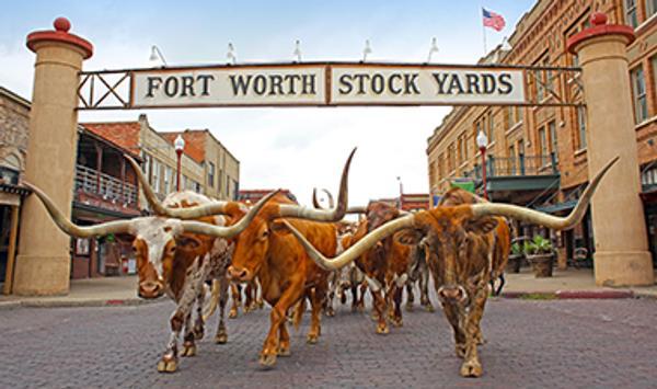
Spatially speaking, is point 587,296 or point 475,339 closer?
point 475,339

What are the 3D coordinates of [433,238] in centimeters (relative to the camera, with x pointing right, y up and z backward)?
(105, -44, -487)

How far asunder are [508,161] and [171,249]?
27703 mm

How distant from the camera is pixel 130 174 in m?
29.5

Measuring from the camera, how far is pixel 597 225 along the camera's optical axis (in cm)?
1346

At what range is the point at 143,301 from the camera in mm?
12992

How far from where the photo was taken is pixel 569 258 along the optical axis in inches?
909

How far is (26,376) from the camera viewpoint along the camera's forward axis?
5.18m

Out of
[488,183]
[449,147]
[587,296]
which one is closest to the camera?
[587,296]

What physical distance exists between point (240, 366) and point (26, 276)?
400 inches

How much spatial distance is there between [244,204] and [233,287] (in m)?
4.38

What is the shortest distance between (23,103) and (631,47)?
23409mm

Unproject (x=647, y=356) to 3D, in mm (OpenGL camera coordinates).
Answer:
(3678, -1867, -5578)

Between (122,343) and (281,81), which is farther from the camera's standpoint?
(281,81)

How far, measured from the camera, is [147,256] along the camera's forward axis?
496 cm

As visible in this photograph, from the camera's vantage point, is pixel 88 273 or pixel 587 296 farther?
pixel 88 273

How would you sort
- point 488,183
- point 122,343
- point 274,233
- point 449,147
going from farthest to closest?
point 449,147 > point 488,183 > point 122,343 > point 274,233

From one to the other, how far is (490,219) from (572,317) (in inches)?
202

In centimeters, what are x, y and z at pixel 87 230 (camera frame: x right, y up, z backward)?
(-280, -42, -561)

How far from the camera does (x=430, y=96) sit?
44.6 ft

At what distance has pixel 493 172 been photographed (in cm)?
2833

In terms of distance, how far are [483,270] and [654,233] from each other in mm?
15805

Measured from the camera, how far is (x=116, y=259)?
2653 cm
